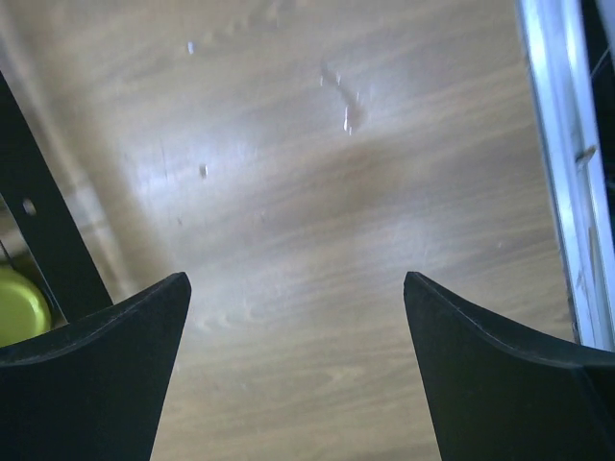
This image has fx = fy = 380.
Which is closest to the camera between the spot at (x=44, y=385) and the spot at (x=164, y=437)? the spot at (x=44, y=385)
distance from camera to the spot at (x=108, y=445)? roughly 90 millimeters
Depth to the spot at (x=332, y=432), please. roughly 344 millimeters
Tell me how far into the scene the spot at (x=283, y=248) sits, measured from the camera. roughly 306 millimeters
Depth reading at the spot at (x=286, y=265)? roughly 309 millimeters
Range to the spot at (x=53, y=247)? roughly 273 millimeters
